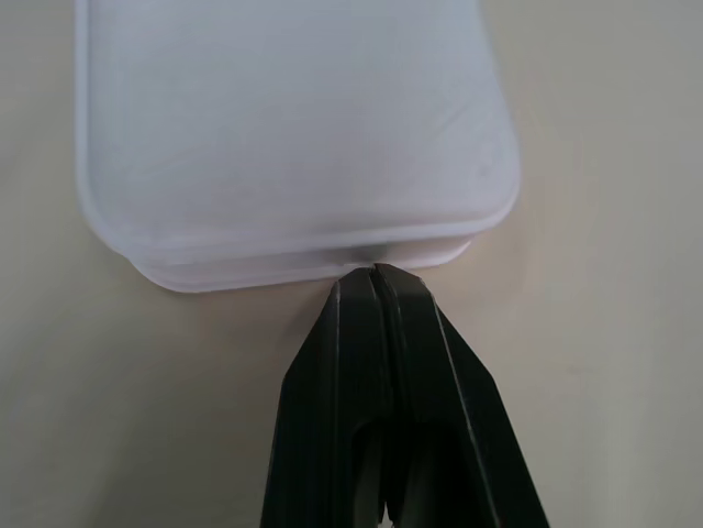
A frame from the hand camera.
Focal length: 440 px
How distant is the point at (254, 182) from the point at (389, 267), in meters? I get 0.032 meters.
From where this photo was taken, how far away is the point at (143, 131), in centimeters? Maybe 8.5 centimeters.
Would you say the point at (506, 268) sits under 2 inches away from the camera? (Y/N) N.
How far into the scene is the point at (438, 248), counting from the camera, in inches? 3.7 inches.
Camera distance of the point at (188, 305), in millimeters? Maybe 96 millimeters.
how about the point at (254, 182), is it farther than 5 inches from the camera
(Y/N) N.
